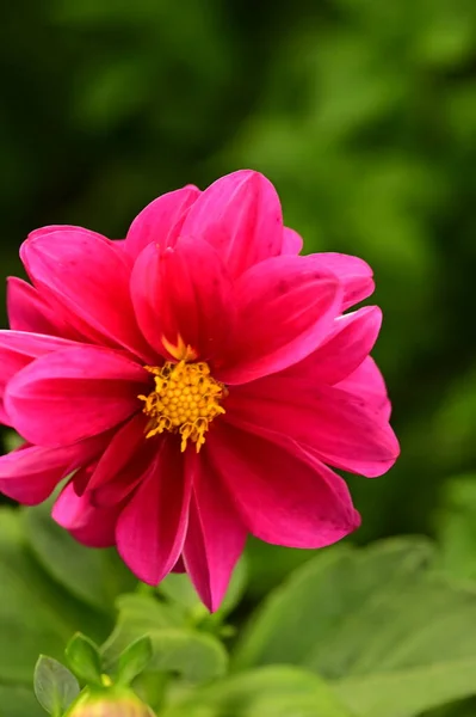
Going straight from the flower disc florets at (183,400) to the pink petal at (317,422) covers 28 millimeters.
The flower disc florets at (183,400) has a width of 18 millimeters.
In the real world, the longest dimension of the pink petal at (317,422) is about 37 millimeters.
